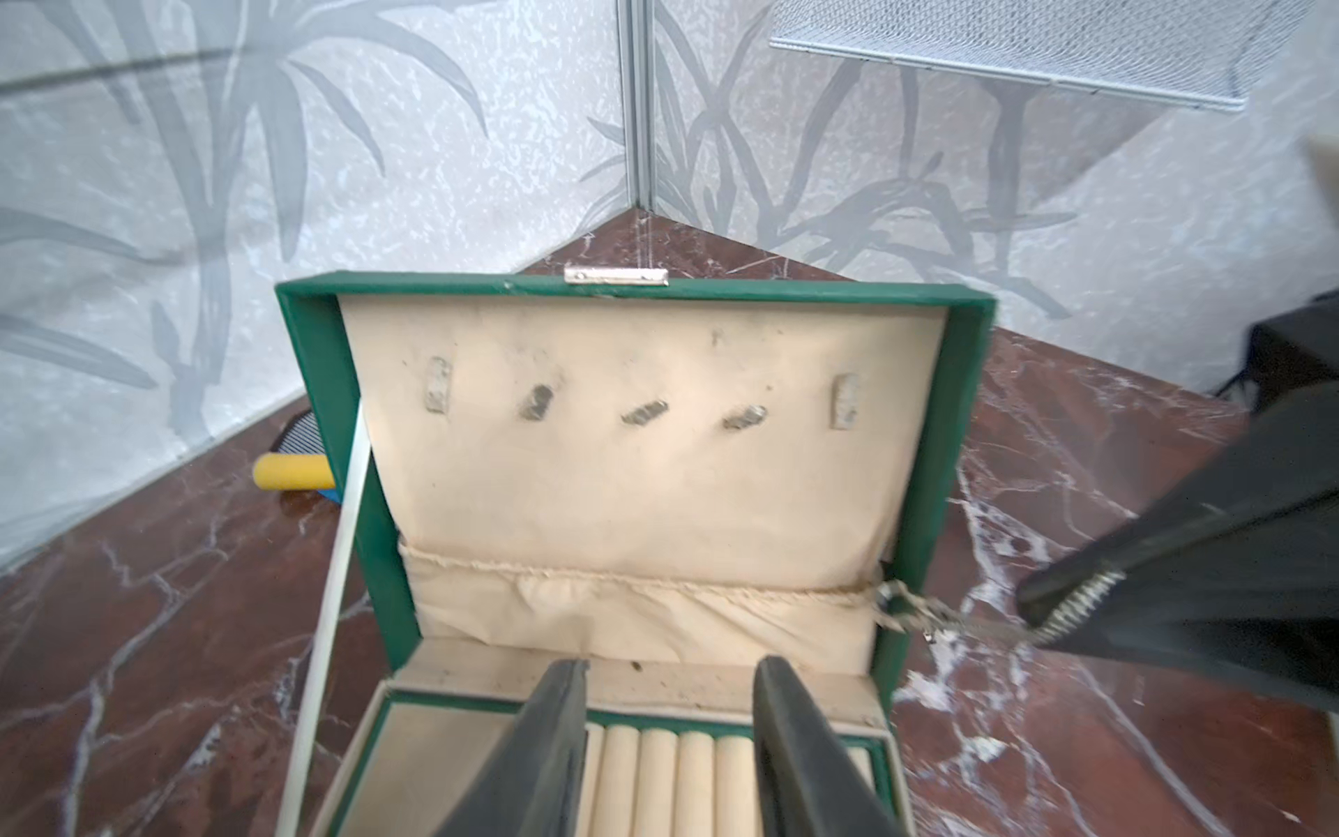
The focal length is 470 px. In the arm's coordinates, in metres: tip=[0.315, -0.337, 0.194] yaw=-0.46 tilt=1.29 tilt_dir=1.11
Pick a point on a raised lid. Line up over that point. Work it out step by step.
Raised lid: at (638, 464)
Spot straight below the gripper: (671, 813)
Offset right in the picture ≈ -0.012 m
Offset up in the picture ≈ 0.092 m
Picture right, in the arm's axes = (cos(yaw), sin(yaw)) = (cos(-0.46), sin(-0.46)) = (0.896, -0.444)
Picture up, in the arm's axes = (-sin(yaw), cos(yaw)) = (0.444, 0.896)
Move = offset right × picture right + offset up × picture up = -0.012 × (0.896, -0.444) + 0.092 × (0.444, 0.896) = (0.030, 0.088) m
Goal = tip + move = (0.315, -0.337) + (0.030, 0.088) = (0.345, -0.249) m
Distance to move = √(0.030² + 0.088²) = 0.093 m
Lined up before moving (within 0.02 m)? 0.093 ≥ 0.02, so no
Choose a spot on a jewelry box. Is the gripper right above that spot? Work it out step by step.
Jewelry box: at (313, 348)
Spot straight below the gripper: (671, 813)
Offset right in the picture ≈ -0.125 m
Offset up in the picture ≈ 0.102 m
Picture right, in the arm's axes = (cos(yaw), sin(yaw)) = (cos(-0.46), sin(-0.46)) = (0.896, -0.444)
Picture up, in the arm's axes = (-sin(yaw), cos(yaw)) = (0.444, 0.896)
Move = offset right × picture right + offset up × picture up = -0.125 × (0.896, -0.444) + 0.102 × (0.444, 0.896) = (-0.067, 0.147) m
Goal = tip + move = (0.315, -0.337) + (-0.067, 0.147) = (0.248, -0.190) m
Distance to move = √((-0.067)² + 0.147²) = 0.162 m
Lined up (within 0.02 m)? 0.162 ≥ 0.02, so no
